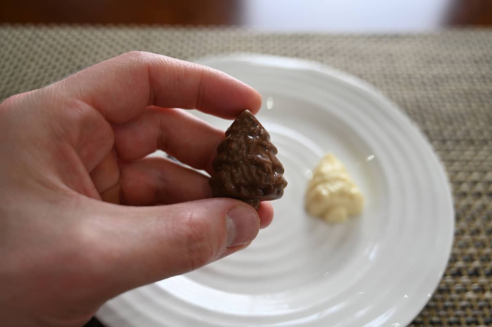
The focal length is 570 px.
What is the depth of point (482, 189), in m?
0.28
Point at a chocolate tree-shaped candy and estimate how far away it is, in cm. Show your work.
Position in the image: (247, 164)
Opposite edges: (241, 113), (255, 208)
Size in the image = √((255 - 241)² + (208 - 113)²) = 96 px
Physical size ≈ 3.5 cm
Distance = focal length × physical size / size in the image = 570 × 3.5 / 96 = 20.8 cm
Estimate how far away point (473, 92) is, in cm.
33.4
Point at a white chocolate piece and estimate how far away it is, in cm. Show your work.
Position in the image: (333, 191)
Opposite edges: (322, 157), (341, 221)
Size in the image = √((341 - 322)² + (221 - 157)²) = 67 px
Physical size ≈ 3.2 cm
Distance = focal length × physical size / size in the image = 570 × 3.2 / 67 = 27.2 cm
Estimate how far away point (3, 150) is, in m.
0.18
